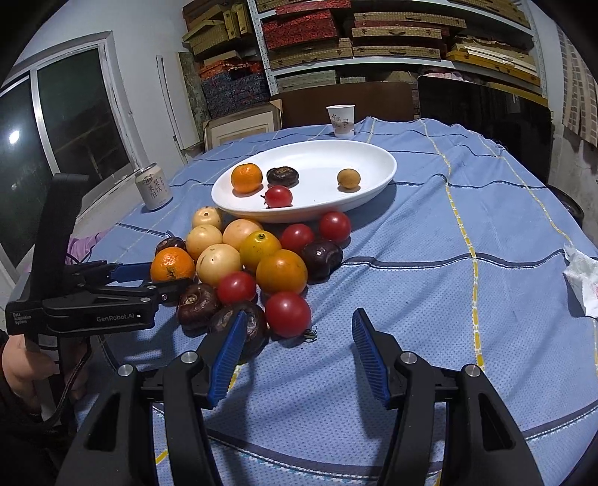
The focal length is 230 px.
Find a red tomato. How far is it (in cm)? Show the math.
Position in the image: (288, 314)
Edges: (280, 292), (296, 336)
Span in pixels = √((296 - 280)² + (336 - 292)²) = 47 px
Real span ≈ 3.1 cm
Depth = focal length · real span / span in pixels = 230 · 3.1 / 47 = 15.2 cm
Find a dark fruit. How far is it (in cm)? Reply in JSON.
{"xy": [254, 329], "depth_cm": 13.7}
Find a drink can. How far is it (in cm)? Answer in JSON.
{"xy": [153, 187], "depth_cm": 38.0}
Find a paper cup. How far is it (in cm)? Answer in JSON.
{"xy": [341, 120], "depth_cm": 49.8}
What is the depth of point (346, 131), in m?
0.520
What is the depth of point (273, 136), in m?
0.657
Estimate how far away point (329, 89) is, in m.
1.132
